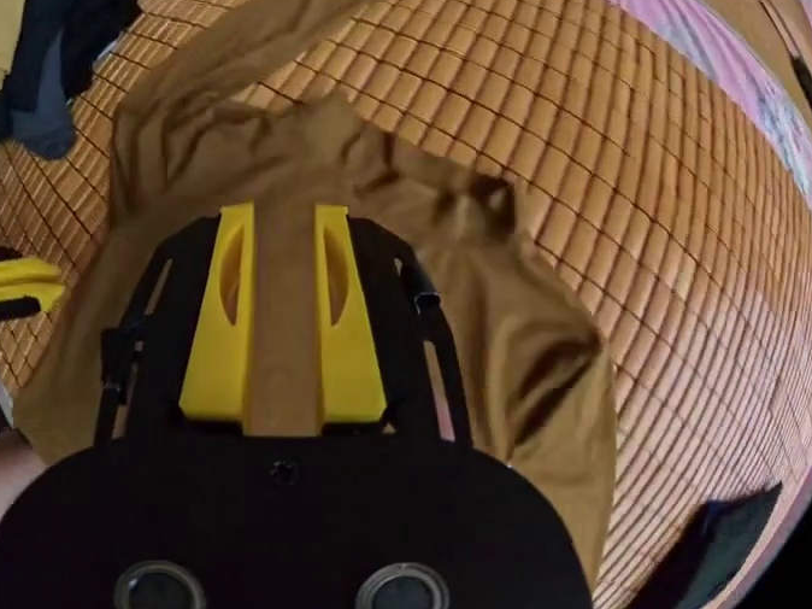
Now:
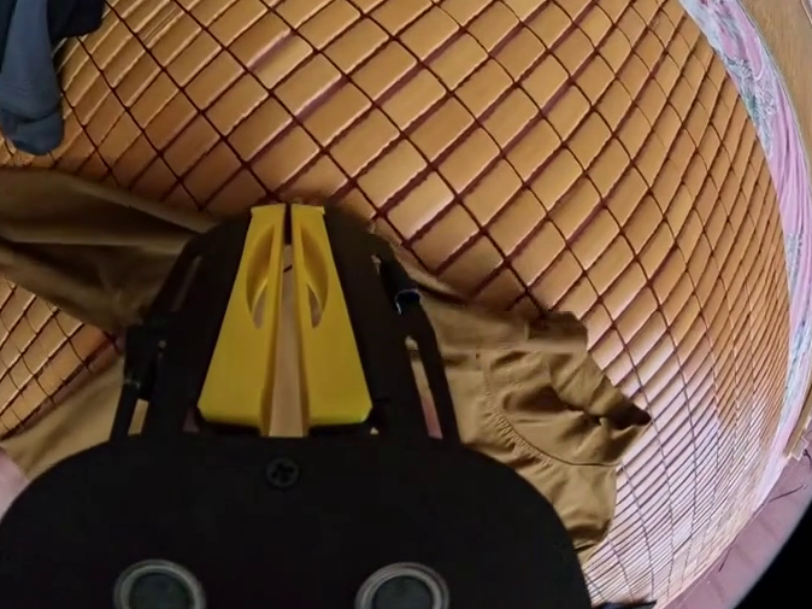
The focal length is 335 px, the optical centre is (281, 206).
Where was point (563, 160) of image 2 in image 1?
[350, 60]
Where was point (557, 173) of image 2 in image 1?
[347, 67]
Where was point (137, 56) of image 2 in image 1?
[120, 96]
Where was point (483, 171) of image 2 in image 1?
[297, 82]
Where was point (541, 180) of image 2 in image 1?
[337, 74]
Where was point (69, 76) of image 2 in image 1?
[79, 117]
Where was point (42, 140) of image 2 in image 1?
[64, 150]
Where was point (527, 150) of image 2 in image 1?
[323, 63]
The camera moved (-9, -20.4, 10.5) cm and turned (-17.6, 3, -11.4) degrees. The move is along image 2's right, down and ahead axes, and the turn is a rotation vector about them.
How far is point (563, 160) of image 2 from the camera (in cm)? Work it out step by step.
Same point in image 1: (350, 60)
Lens distortion: too large to triangulate
Depth by eye ≈ 17.6 cm
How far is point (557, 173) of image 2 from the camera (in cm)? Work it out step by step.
Same point in image 1: (347, 67)
Lens distortion: too large to triangulate
Depth by eye ≈ 17.7 cm
